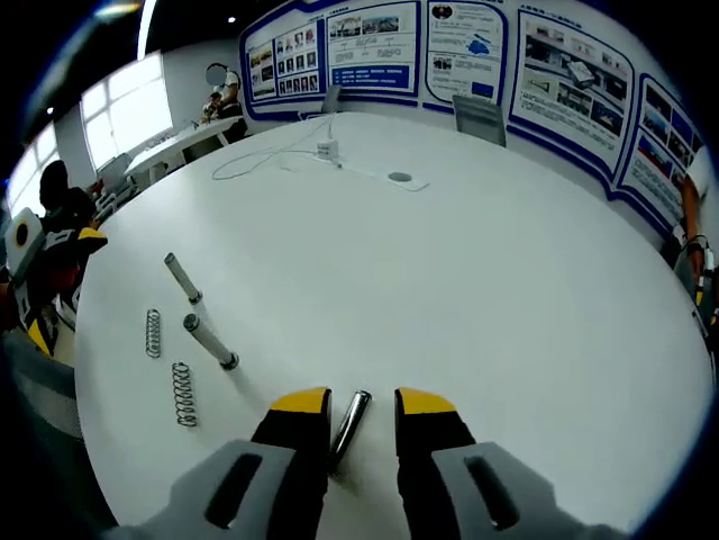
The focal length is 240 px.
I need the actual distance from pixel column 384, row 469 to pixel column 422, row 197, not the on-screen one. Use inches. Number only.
12.7
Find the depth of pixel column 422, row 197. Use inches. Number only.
12.6
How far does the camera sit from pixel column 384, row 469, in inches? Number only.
4.3
